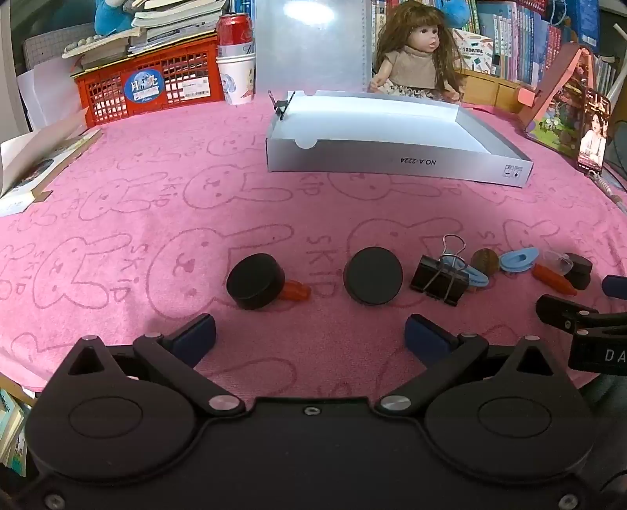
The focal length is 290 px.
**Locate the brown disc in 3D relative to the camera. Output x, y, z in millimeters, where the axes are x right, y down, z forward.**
(117, 10, 173)

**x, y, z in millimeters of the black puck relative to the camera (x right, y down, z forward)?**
(-31, 21, 159)

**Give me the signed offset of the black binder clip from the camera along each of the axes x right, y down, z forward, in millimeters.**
(75, 19, 158)

